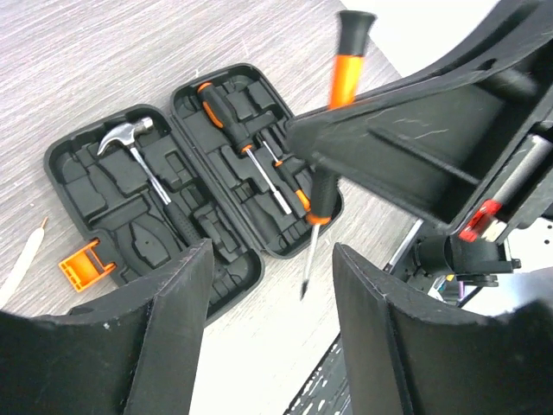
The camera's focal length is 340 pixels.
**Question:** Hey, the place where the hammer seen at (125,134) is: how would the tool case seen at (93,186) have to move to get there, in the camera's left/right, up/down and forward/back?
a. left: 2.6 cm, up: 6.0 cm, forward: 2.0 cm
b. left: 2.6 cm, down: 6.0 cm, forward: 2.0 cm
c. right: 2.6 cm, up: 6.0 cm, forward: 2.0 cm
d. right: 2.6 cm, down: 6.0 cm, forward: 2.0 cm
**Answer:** c.

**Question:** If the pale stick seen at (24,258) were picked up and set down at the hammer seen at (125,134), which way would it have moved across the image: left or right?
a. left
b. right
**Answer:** b.

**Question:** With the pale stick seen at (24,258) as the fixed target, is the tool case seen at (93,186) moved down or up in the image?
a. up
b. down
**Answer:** b.

